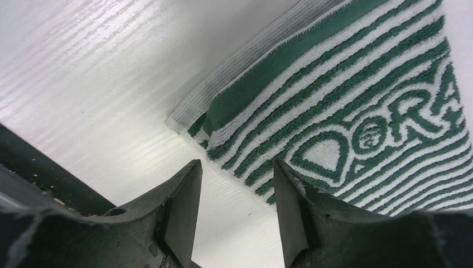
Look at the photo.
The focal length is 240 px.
you're the gripper. is the teal-and-white towel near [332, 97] less than 10 centimeters from your fingertips? (Y/N) -> Y.
